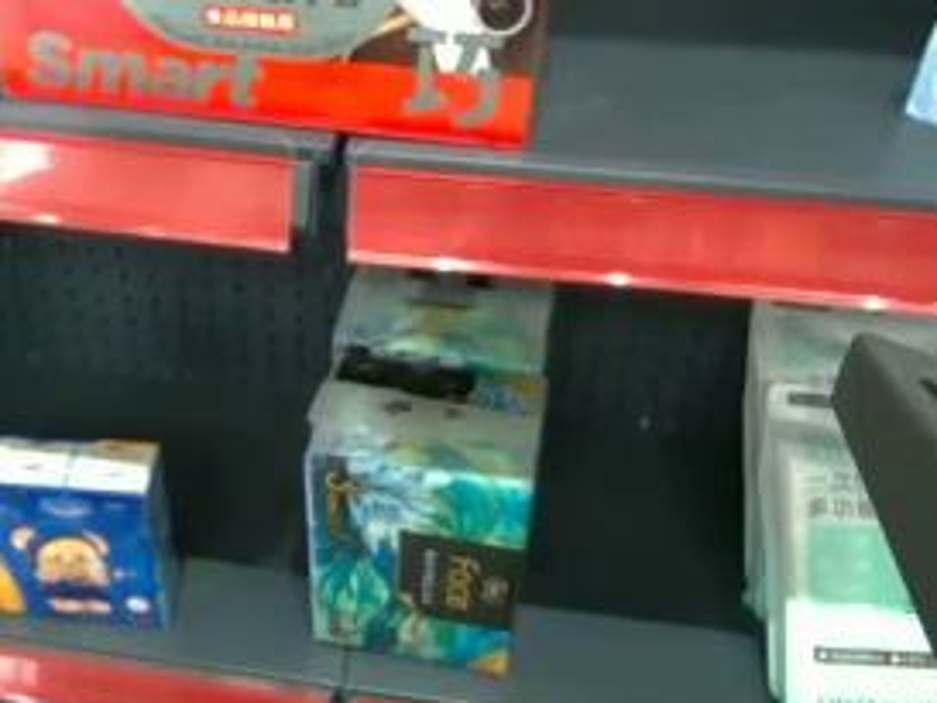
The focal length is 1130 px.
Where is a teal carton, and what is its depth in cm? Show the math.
Position in the image: (441, 341)
Edges: (334, 331), (546, 348)
Span in the image = √((546 - 334)² + (348 - 331)²) = 213 px
Actual span ≈ 13.1 cm
Distance from the camera = focal length · actual span / span in the image = 1130 · 13.1 / 213 = 69.5 cm
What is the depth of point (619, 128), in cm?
49.2
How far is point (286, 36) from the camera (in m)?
0.463
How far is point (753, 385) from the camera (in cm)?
77.7
